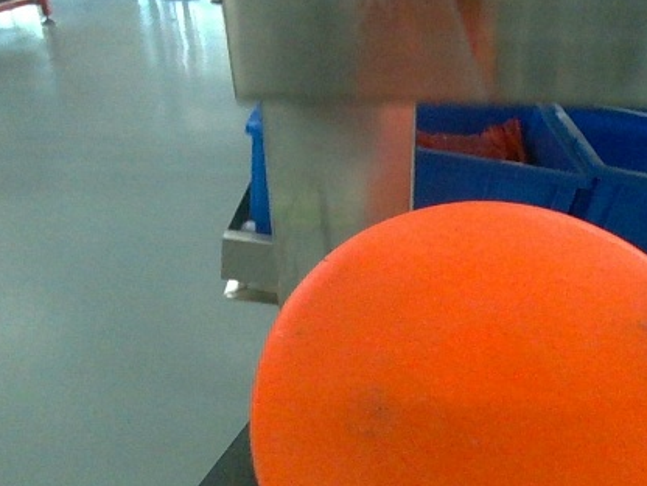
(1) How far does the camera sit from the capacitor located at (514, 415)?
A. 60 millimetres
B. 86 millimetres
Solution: A
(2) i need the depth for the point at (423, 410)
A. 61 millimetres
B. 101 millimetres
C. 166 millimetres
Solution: A
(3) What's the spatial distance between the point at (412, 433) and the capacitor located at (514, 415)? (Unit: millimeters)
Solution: 10 millimetres.
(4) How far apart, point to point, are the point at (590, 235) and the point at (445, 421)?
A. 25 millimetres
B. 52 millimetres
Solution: A
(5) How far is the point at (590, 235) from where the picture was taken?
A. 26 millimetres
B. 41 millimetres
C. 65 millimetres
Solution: C
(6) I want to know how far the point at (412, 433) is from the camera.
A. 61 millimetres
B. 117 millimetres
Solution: A
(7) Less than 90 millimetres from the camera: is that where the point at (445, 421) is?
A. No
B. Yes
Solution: B
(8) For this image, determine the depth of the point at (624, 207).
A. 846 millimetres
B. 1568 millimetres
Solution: A
